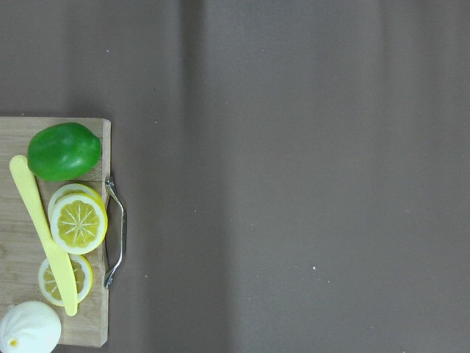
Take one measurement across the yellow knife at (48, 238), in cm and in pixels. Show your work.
Real span ≈ 16.9 cm
Edge pixels: (16, 156), (77, 310)
Span in the image = sqrt((77 - 16)^2 + (310 - 156)^2) = 166 px
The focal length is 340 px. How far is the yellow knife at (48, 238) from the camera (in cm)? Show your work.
Depth = focal length * real span / span in the image = 340 * 16.9 / 166 = 34.6 cm
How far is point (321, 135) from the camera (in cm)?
34.2
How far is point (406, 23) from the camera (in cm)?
33.2
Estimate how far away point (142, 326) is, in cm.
36.4
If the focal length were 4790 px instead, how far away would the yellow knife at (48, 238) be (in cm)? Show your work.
Depth = focal length * real span / span in the image = 4790 * 16.9 / 166 = 487.7 cm
